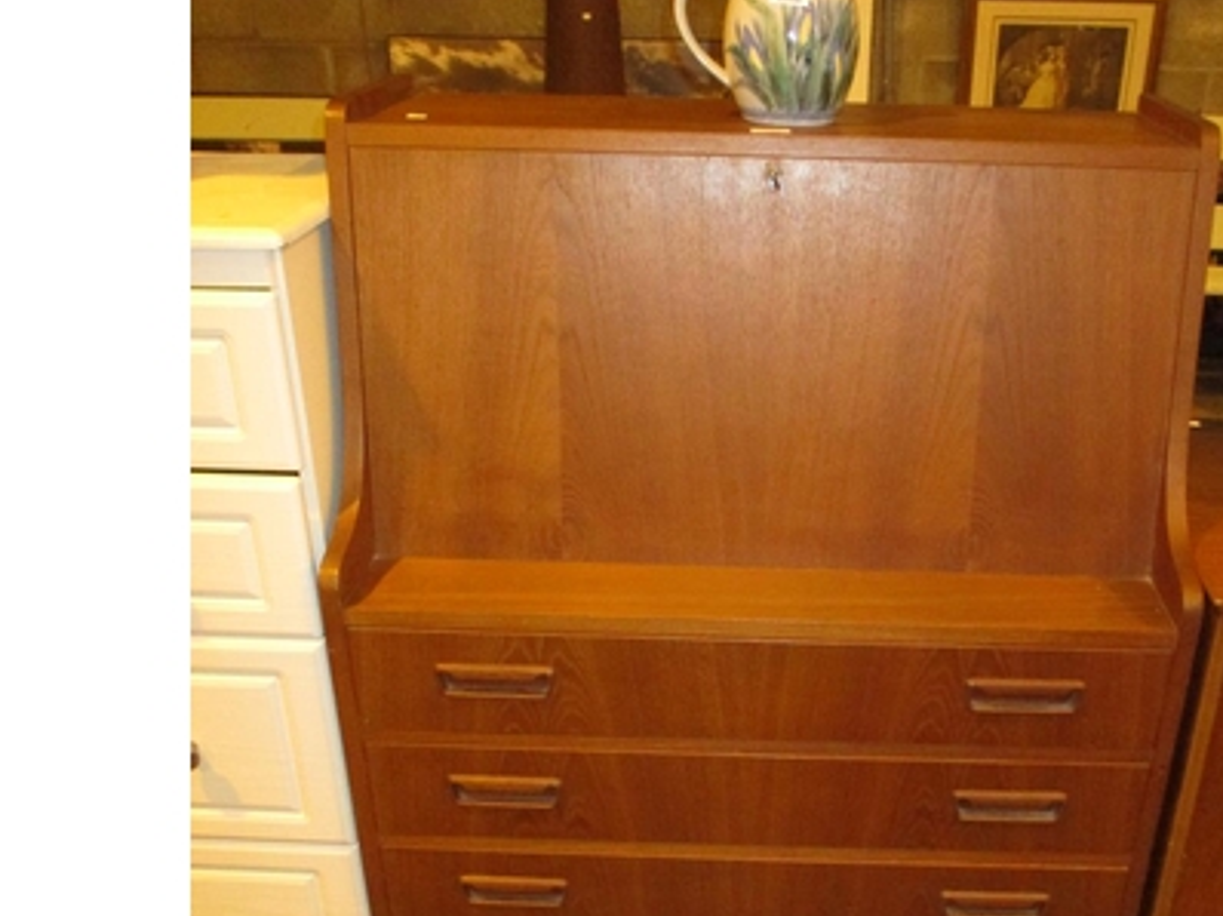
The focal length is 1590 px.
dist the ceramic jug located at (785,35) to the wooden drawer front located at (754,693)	0.69 m
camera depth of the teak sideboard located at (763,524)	1.79 m
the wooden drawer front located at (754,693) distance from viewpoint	1.71 m
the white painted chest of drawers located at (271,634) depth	1.74 m
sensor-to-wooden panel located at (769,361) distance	1.74 m
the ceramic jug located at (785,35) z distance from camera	1.62 m
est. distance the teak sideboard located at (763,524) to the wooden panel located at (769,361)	0.18 m
